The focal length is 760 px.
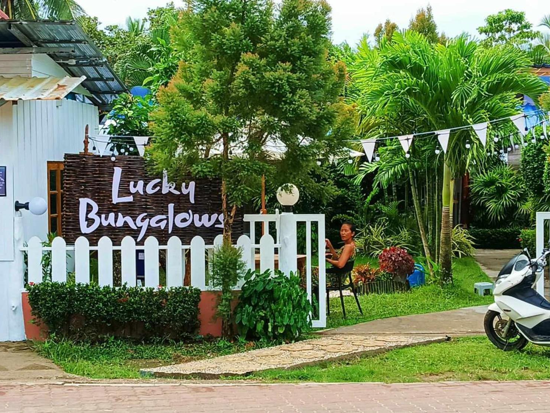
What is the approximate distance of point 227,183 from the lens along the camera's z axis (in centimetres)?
812

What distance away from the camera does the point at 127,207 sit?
8.78 meters

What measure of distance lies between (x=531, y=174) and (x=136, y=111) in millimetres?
8781

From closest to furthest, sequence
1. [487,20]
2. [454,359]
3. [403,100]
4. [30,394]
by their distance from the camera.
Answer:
[30,394] → [454,359] → [403,100] → [487,20]

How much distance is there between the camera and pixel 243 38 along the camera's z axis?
7890 millimetres

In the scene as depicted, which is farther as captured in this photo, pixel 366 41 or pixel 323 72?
pixel 366 41

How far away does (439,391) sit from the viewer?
647cm

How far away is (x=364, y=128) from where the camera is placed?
49.4 feet

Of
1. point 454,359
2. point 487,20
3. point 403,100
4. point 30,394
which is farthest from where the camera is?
point 487,20

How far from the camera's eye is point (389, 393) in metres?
6.41

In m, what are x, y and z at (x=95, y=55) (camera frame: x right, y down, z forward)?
(-2.41, -2.02, 10.21)

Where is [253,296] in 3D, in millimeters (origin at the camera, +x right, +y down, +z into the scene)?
(-228, 969, 8201)

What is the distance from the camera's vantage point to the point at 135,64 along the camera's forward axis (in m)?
23.7

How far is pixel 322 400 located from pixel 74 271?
4422 millimetres

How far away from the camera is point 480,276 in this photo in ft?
48.2

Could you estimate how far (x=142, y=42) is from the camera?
958 inches

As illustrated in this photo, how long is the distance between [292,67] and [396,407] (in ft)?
12.2

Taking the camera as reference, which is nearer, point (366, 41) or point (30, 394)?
point (30, 394)

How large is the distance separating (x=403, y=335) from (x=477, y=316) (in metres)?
1.90

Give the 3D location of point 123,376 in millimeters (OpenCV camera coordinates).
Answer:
(-1391, 1558, 6990)

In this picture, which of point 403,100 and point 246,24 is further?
point 403,100

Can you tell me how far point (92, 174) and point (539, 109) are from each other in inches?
264

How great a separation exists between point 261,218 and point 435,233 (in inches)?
276
